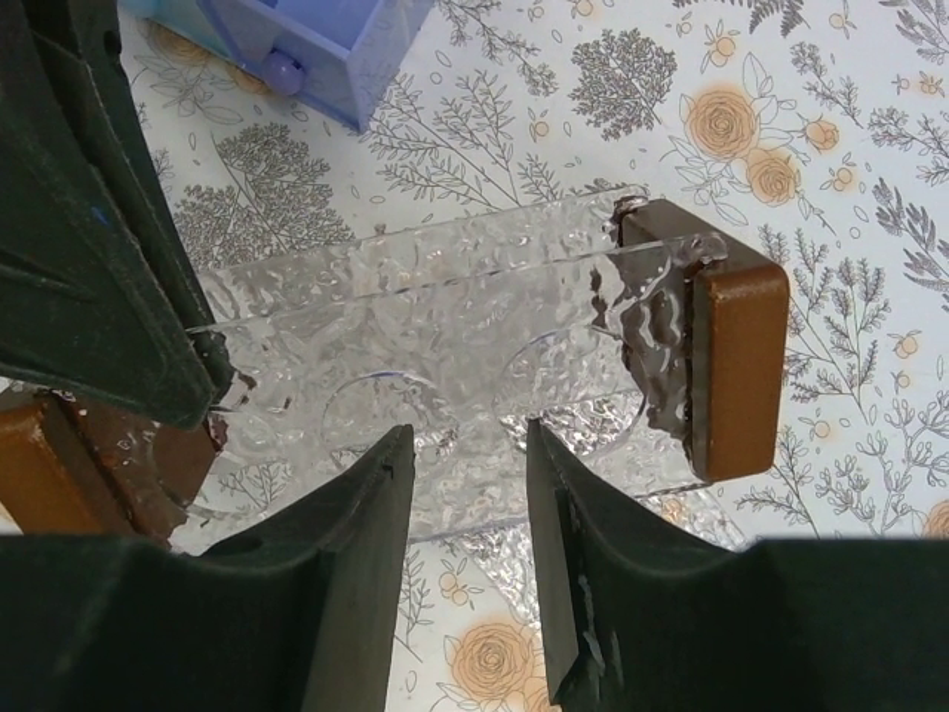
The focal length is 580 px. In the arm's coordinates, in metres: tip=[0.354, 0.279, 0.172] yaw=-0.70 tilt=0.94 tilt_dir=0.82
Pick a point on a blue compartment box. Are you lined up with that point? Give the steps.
Blue compartment box: pixel (331, 55)
Where the gripper would land if it went straight down: (469, 437)
Offset right in the picture ≈ -0.052 m
Offset up in the picture ≈ 0.149 m
Picture right, in the arm's axes = (cos(yaw), sin(yaw)) = (cos(-0.70), sin(-0.70)) = (0.765, -0.644)
Picture up, in the arm's axes = (-sin(yaw), cos(yaw)) = (0.644, 0.765)
Move = offset right * picture right + offset up * picture up = -0.052 * (0.765, -0.644) + 0.149 * (0.644, 0.765) = (0.056, 0.147) m
New position = tip + move = (0.354, 0.279) + (0.056, 0.147) = (0.410, 0.426) m
Length of the move = sqrt(0.056^2 + 0.147^2) = 0.157 m
Lined up (within 0.02 m)? 0.157 >= 0.02, so no
